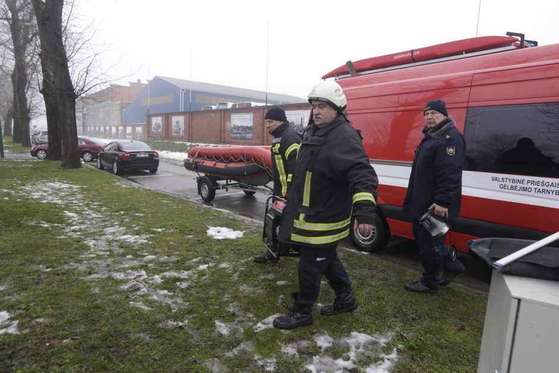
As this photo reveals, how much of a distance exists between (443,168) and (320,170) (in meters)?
1.37

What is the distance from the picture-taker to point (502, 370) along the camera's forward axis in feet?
4.16

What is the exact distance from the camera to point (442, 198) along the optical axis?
3.09 m

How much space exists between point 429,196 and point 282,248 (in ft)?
5.25

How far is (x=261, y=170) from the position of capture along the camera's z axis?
24.8 ft

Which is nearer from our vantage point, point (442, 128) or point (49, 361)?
point (49, 361)

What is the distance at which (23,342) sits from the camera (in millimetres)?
2379

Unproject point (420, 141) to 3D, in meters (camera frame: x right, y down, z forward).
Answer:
(1.56, -0.49, 3.69)

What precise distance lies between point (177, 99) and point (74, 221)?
45.1 metres

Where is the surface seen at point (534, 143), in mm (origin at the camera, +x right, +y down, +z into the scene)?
(2474, -420, 3242)

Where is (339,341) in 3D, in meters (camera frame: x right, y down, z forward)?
(0.47, 1.21, 2.61)

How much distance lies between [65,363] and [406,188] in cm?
385

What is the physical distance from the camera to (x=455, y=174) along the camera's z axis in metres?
3.06

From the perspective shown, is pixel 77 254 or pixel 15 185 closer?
pixel 77 254

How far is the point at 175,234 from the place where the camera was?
17.1 feet

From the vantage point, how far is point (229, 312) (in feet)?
9.77

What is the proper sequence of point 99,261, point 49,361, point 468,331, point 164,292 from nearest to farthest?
point 49,361 → point 468,331 → point 164,292 → point 99,261

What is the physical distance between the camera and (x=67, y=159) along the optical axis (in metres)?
12.5

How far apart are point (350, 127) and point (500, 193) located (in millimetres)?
2052

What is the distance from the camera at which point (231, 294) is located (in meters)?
3.31

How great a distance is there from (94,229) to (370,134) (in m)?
4.45

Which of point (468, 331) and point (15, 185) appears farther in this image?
point (15, 185)

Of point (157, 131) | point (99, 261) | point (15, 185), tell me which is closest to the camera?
point (99, 261)
